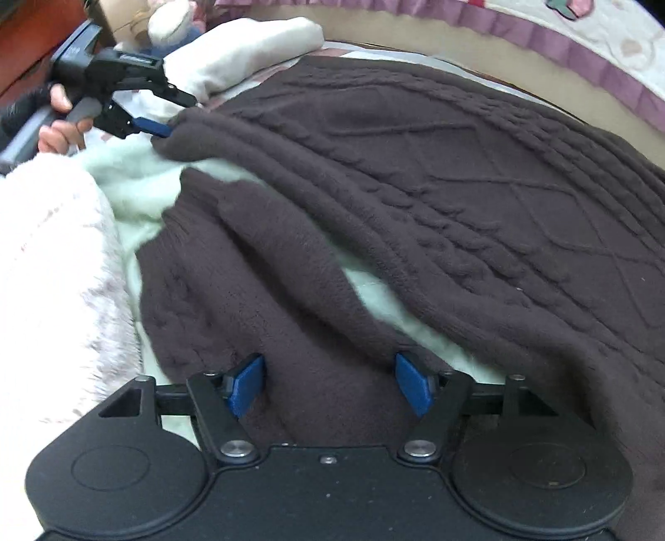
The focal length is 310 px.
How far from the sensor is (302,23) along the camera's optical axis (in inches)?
16.38

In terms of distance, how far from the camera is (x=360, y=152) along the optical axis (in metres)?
0.269

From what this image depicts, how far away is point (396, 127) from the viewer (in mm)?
279

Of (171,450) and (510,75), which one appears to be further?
(510,75)

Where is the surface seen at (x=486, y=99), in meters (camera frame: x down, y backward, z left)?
(-0.216, -0.272, -0.175)

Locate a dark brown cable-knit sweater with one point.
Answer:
[437,175]

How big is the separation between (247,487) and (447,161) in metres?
0.284

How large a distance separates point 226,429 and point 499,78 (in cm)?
53.7

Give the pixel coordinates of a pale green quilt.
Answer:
[124,183]

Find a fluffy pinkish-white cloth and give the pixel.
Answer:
(50, 266)

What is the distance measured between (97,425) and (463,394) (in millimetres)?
98

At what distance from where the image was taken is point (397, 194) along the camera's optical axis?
0.240 metres

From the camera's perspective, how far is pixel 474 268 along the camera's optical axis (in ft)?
0.639

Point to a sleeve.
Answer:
(258, 291)

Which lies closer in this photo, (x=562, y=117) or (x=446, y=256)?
(x=446, y=256)

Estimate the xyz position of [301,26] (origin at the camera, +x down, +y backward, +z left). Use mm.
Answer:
(-479, -414, 55)

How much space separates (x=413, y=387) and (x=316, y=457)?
2.48 inches

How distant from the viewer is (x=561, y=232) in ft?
0.657

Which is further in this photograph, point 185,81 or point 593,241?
point 185,81

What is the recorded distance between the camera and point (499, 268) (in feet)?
0.639

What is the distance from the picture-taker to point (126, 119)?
0.879 feet
